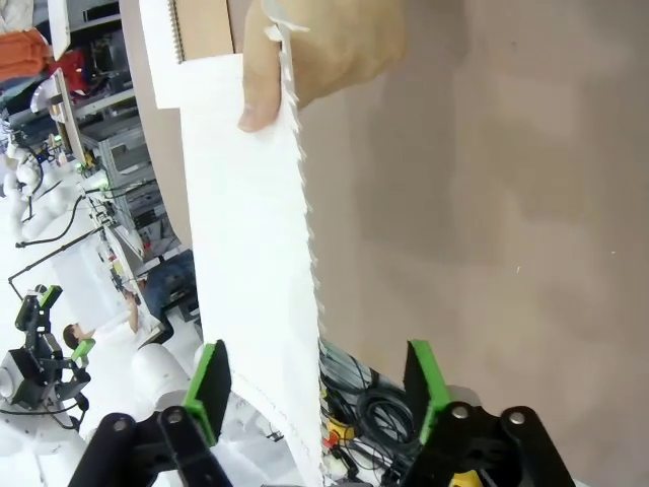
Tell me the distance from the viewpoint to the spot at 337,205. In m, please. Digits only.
0.372
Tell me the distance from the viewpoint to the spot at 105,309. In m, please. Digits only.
2.729
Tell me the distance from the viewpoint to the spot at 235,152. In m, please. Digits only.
0.193
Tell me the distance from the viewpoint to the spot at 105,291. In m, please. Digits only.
2.711
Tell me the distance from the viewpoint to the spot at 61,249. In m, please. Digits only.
2.398
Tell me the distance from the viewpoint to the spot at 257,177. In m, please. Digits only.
0.185
